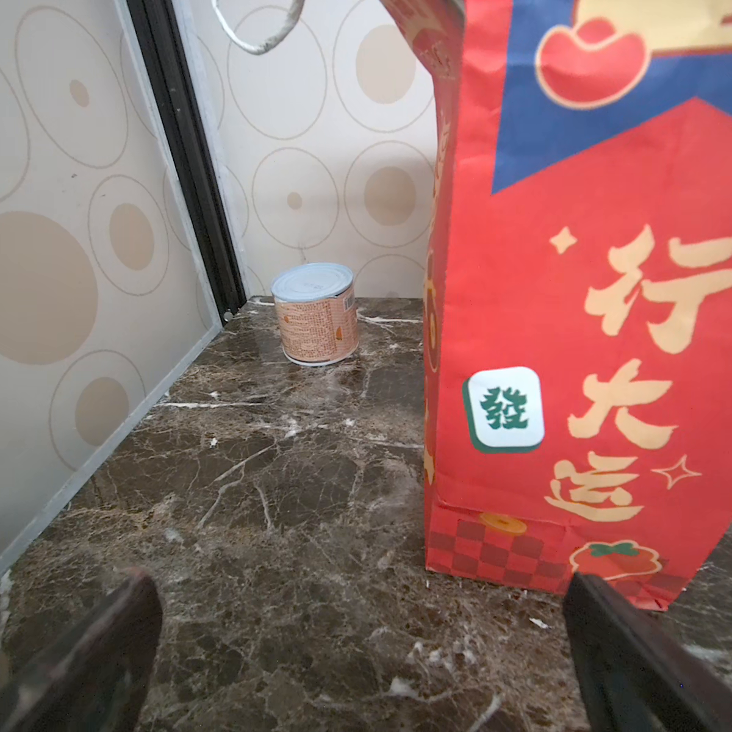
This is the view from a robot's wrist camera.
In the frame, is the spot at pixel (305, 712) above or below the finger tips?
below

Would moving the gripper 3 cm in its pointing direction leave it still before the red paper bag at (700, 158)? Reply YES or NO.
YES

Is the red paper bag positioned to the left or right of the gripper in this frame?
right

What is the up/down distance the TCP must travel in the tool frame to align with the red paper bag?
up by 8.5 cm

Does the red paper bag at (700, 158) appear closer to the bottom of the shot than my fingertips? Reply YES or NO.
NO

